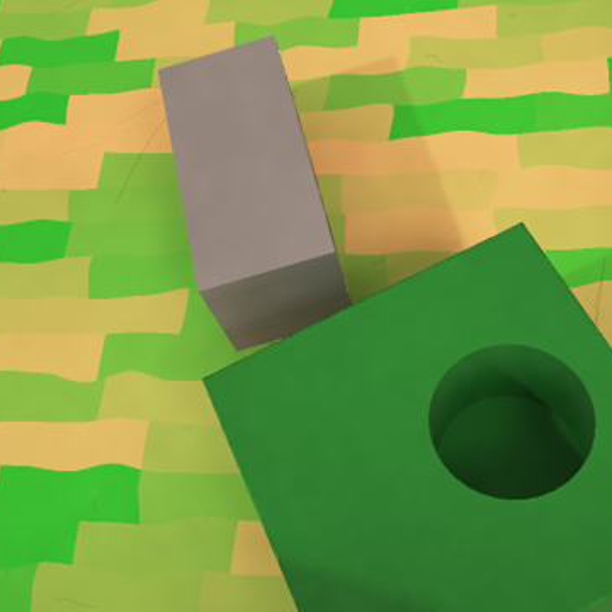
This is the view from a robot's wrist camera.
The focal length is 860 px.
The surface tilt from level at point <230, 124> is 0°.
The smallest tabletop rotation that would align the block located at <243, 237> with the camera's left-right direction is 77°.
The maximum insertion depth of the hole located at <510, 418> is 2.4 cm.
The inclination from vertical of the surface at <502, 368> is 0°.
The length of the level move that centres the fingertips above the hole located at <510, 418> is 3.7 cm.
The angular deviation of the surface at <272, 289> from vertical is 0°.
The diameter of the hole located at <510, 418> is 2.6 cm.
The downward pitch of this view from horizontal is 61°.
